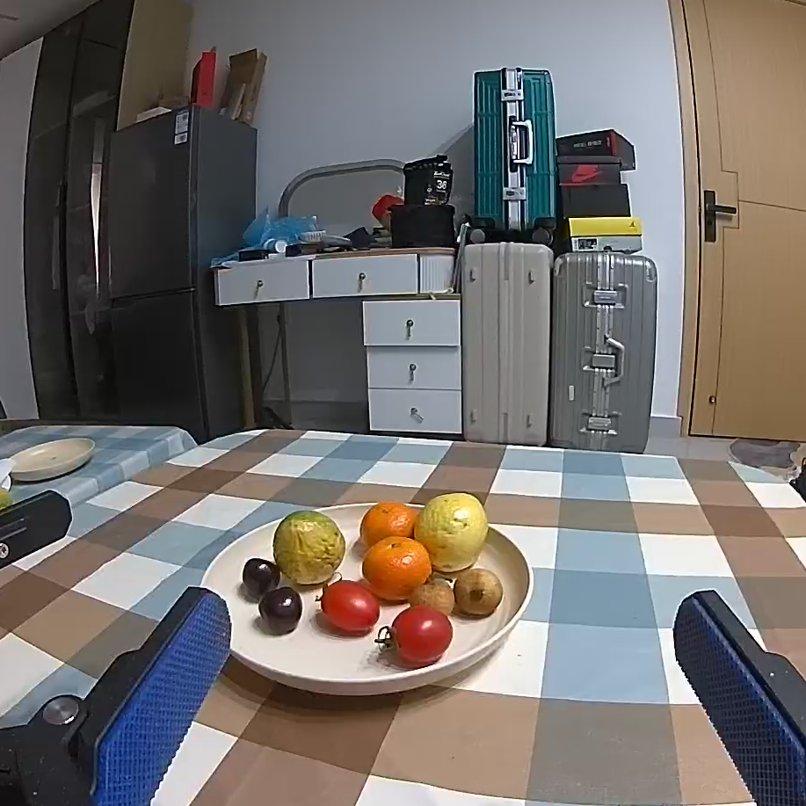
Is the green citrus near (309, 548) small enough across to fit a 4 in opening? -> Yes
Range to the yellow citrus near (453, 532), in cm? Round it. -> 33 cm
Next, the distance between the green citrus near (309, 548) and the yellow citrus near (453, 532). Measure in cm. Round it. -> 9 cm
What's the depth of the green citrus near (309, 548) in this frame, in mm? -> 313 mm
